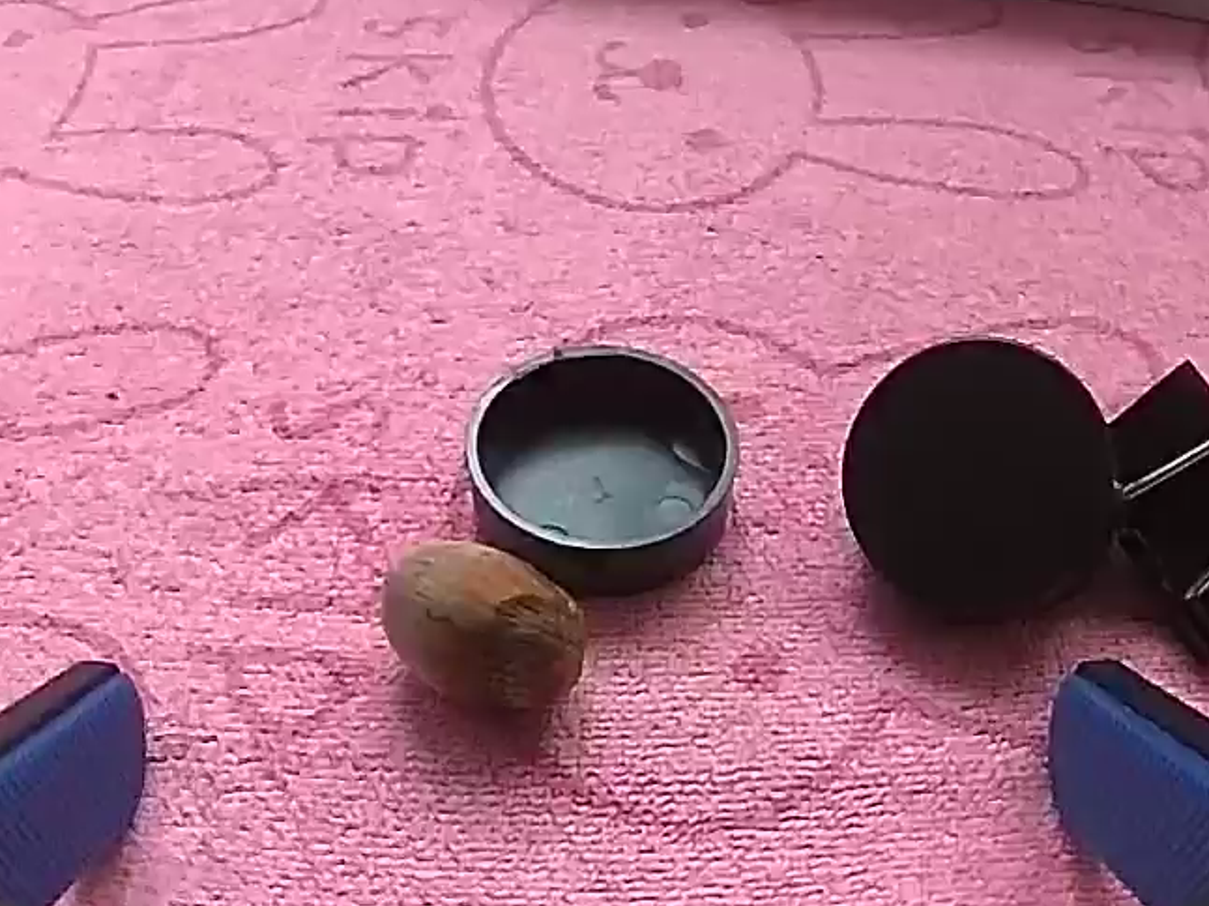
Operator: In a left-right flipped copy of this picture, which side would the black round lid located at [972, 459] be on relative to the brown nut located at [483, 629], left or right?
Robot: left
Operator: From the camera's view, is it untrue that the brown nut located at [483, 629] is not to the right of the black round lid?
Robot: no
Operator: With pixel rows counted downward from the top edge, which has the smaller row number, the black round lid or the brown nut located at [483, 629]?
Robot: the black round lid
